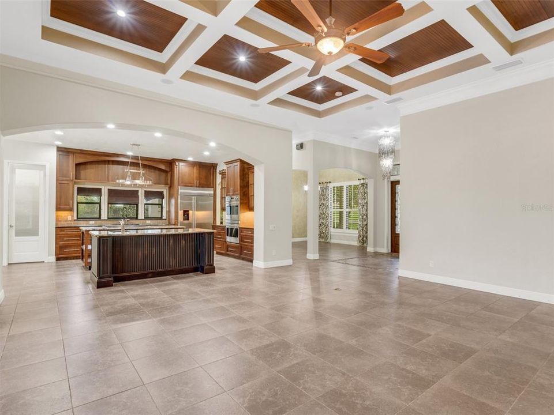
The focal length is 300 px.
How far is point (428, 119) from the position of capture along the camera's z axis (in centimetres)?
589

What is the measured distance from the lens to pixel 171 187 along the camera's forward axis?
10866 mm

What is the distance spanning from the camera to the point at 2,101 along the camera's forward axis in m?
4.06

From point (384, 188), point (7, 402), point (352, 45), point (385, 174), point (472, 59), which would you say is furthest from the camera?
point (384, 188)

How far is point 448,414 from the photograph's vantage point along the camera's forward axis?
202 centimetres

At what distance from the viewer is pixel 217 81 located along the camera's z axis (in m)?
5.30

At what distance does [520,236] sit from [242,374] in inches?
190

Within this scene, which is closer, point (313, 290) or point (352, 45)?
point (352, 45)

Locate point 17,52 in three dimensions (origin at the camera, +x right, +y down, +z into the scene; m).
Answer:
(-3.51, -2.10, 4.00)

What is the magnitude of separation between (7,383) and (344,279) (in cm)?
510

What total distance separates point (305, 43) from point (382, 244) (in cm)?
819

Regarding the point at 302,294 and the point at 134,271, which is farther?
the point at 134,271

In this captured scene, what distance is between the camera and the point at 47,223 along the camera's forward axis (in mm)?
8115

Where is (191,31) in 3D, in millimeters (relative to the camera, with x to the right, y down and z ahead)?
(-1126, -2322, 3904)

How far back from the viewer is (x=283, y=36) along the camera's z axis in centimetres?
400

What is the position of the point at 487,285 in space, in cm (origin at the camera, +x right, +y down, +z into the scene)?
(362, 134, 507)

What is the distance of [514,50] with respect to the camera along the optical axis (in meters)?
4.27

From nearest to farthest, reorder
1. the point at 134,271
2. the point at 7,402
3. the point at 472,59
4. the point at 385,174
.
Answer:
the point at 7,402, the point at 472,59, the point at 134,271, the point at 385,174

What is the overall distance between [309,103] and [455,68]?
283cm

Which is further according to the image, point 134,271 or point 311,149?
point 311,149

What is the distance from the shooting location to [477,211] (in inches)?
205

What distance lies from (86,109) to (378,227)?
8710 mm

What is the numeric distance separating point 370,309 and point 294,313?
1100mm
